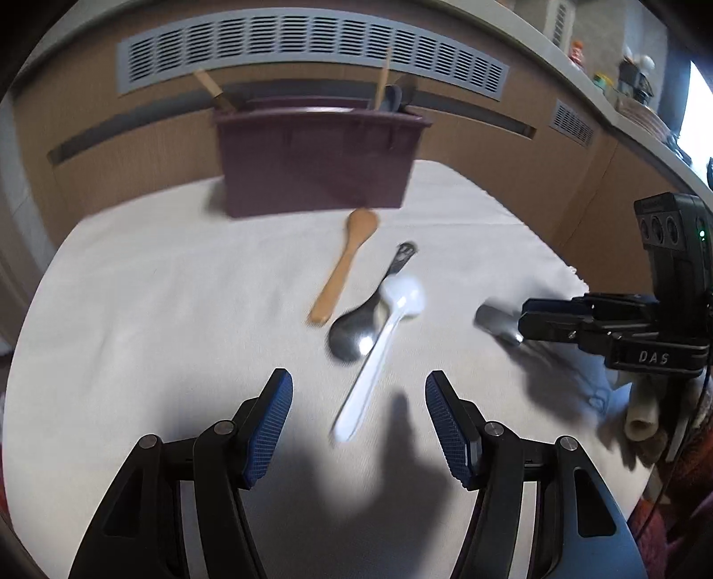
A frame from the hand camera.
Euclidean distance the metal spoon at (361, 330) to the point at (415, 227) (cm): 13.9
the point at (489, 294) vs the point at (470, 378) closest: point at (470, 378)
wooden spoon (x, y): (346, 263)
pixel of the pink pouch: not in this picture
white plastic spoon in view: true
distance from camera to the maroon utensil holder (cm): 21.5
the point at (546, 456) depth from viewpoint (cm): 6.2
